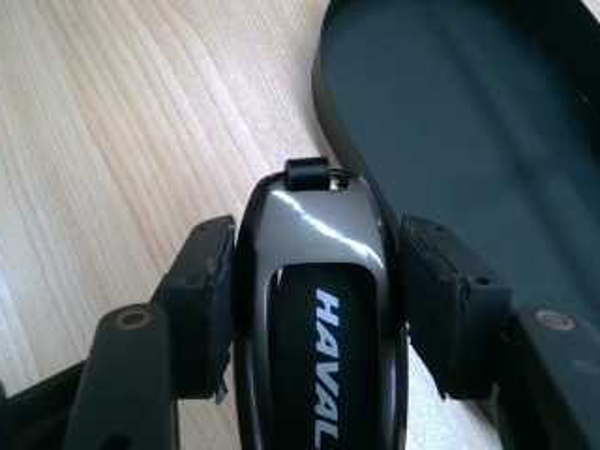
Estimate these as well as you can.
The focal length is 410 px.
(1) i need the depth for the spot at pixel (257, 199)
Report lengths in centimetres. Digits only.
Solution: 9.5
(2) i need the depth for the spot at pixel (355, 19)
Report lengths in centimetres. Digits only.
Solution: 23.9
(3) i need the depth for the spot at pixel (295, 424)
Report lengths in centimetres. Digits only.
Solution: 8.2
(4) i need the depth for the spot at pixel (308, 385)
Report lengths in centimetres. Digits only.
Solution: 8.3
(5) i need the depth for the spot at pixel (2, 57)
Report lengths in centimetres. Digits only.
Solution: 20.8
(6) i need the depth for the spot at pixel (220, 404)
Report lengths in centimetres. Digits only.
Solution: 18.9
